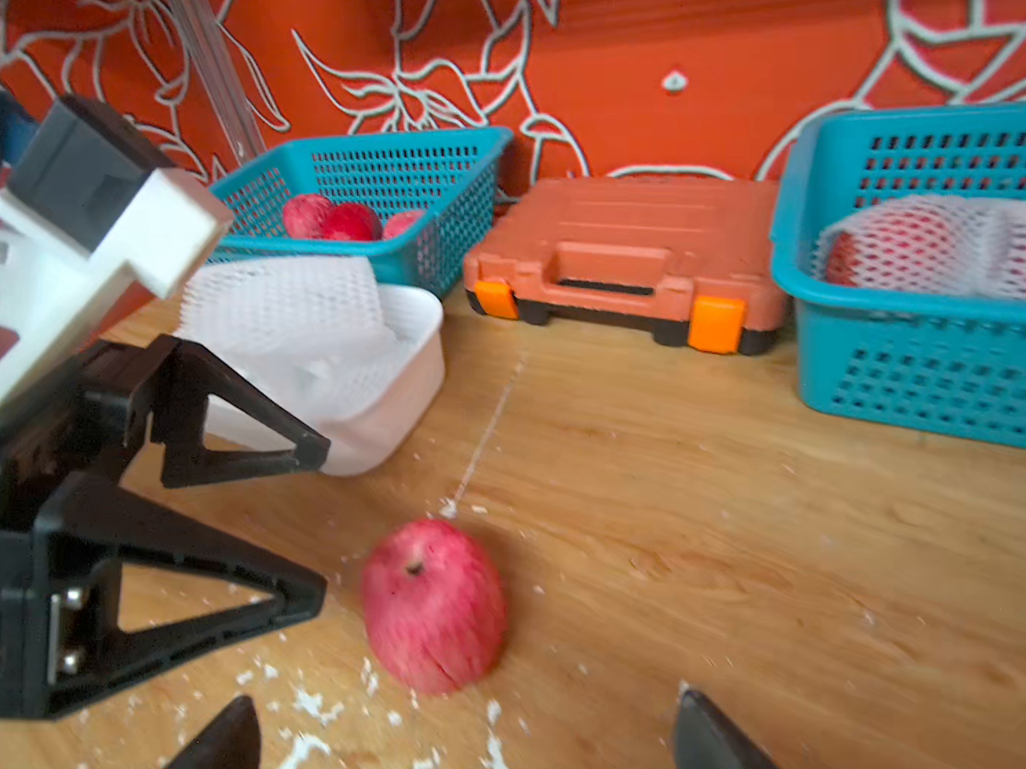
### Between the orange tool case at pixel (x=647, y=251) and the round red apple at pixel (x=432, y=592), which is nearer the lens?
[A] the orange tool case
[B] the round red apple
[B]

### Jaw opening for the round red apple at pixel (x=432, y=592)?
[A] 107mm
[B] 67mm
[B]

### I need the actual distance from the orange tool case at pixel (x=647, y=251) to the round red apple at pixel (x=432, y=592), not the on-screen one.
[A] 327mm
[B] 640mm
[A]

